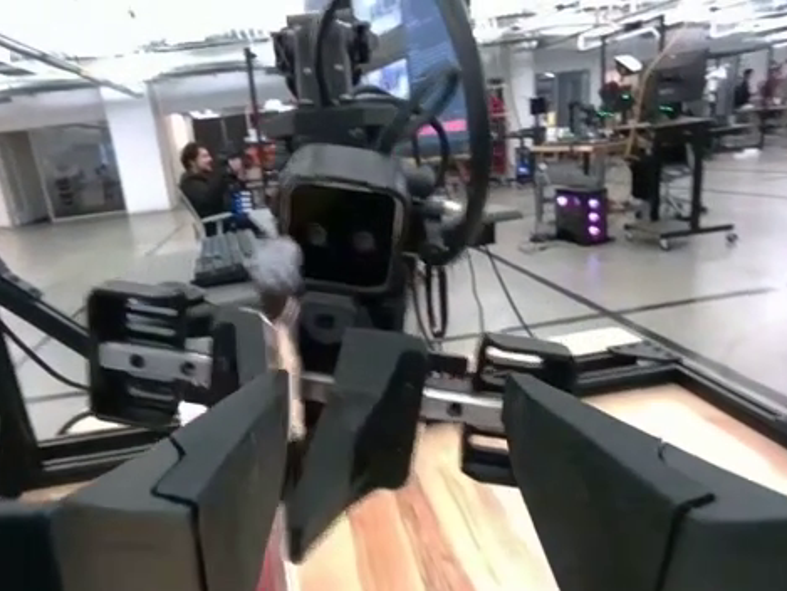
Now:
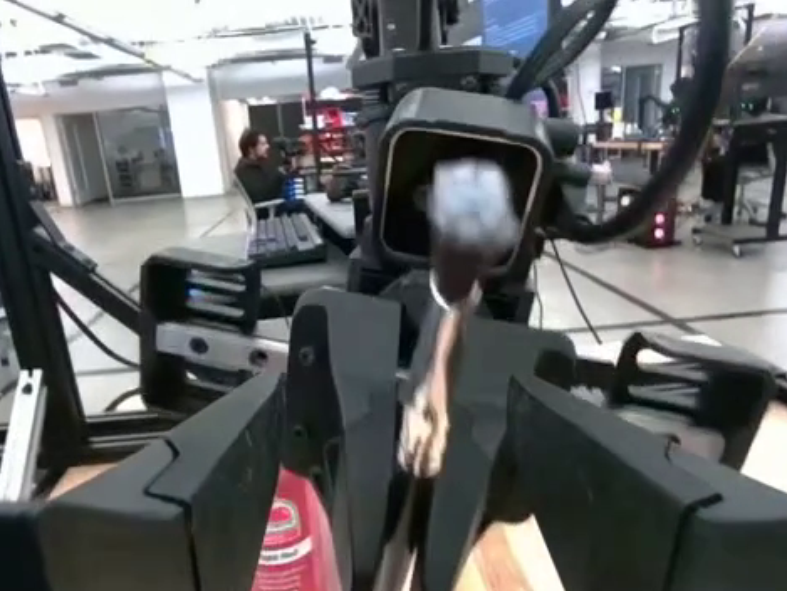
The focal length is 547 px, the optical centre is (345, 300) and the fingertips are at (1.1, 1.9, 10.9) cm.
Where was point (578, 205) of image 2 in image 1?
[431, 235]
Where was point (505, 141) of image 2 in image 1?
[368, 190]
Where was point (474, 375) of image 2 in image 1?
[350, 372]
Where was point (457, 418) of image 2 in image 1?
[332, 407]
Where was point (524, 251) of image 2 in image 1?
[398, 272]
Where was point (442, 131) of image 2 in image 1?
[323, 184]
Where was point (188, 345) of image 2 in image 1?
[128, 361]
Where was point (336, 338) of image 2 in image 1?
[241, 350]
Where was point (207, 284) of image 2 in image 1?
[143, 310]
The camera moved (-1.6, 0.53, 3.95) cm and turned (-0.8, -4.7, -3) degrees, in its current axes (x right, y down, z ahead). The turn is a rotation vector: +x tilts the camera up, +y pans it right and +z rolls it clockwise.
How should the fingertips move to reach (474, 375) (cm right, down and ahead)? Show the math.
Match in image 1: (350, 372)
Lens distortion: small
With the camera's turn undone = (350, 372) rotated by (0.8, 4.7, 3) degrees = (391, 366)
Disparity in x = 391 - 474 = -83 px
Pixels from centre = 391 - 345 = 46 px
Depth = (focal length · move right - pixels from centre · move ahead) / disparity = (547 · (-1.6) - 46 · 3.95) / (-83) = (-875.2 - 181.7) / (-83) = -1056.9 / (-83) = 12.7 cm
Right of the camera = (x - centre x) · depth / focal length = (474 - 345) · 12.7 / 547 = 3.0 cm
Down from the camera = (y - centre y) · depth / focal length = (375 - 300) · 12.7 / 547 = 1.7 cm
Offset = (right, down, depth) - fingertips = (3.0, 1.7, 12.7) - (1.1, 1.9, 10.9) = (1.9, -0.2, 1.8) cm
If I closed now, would that point be between the fingertips? no
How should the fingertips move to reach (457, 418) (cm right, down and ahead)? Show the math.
Match in image 1: (332, 407)
Lens distortion: small
With the camera's turn undone = (332, 407) rotated by (0.8, 4.7, 3) degrees = (371, 400)
Disparity in x = 371 - 457 = -86 px
Pixels from centre = 371 - 345 = 26 px
Depth = (focal length · move right - pixels from centre · move ahead) / disparity = (547 · (-1.6) - 26 · 3.95) / (-86) = (-875.2 - 102.7) / (-86) = -977.9 / (-86) = 11.4 cm
Right of the camera = (x - centre x) · depth / focal length = (457 - 345) · 11.4 / 547 = 2.3 cm
Down from the camera = (y - centre y) · depth / focal length = (418 - 300) · 11.4 / 547 = 2.5 cm
Offset = (right, down, depth) - fingertips = (2.3, 2.5, 11.4) - (1.1, 1.9, 10.9) = (1.2, 0.6, 0.5) cm
If I closed now, would that point be between the fingertips? yes
